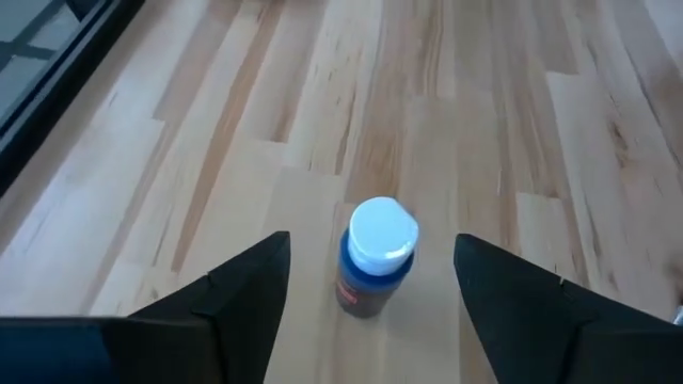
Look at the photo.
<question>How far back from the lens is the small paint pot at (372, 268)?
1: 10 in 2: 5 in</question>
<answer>2: 5 in</answer>
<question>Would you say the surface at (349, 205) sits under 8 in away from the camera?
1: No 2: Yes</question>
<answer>1: No</answer>
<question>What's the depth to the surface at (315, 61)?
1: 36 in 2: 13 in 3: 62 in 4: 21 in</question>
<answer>2: 13 in</answer>
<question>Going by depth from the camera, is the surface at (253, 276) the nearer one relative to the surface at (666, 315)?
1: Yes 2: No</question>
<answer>1: Yes</answer>
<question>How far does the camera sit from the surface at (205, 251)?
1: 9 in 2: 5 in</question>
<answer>1: 9 in</answer>
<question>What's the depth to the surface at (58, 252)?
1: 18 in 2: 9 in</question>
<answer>2: 9 in</answer>
